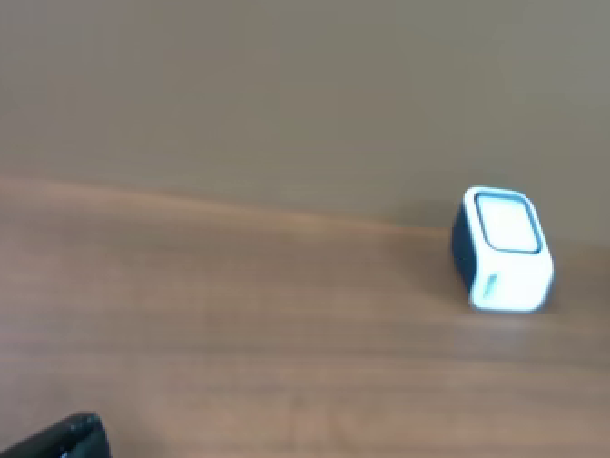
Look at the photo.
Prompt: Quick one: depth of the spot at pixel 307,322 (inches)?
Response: The camera is 21.9 inches from the spot at pixel 307,322.

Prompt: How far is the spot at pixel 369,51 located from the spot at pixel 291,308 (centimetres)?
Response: Somewhere around 27.2 centimetres.

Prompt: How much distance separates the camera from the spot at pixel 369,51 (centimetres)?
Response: Looks like 60.8 centimetres.

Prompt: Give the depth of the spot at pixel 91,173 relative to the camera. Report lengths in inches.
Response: Close to 26.7 inches.

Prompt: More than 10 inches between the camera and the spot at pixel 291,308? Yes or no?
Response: Yes.

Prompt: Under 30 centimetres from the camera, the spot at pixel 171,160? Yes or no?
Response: No.

